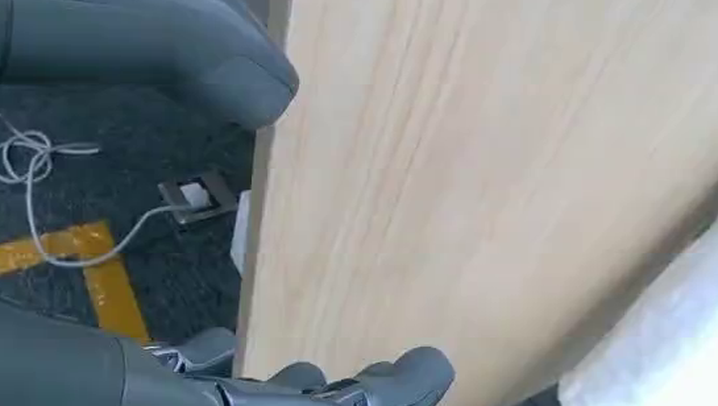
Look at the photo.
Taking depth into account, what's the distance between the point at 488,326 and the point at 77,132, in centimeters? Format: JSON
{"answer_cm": 87.2}

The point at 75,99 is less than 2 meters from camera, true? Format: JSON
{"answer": true}

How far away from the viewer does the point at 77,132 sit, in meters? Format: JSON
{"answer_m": 1.056}

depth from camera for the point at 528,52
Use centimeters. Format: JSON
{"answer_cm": 29.8}

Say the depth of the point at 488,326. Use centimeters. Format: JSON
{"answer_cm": 55.7}

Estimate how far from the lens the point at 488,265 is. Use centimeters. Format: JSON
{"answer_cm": 45.6}

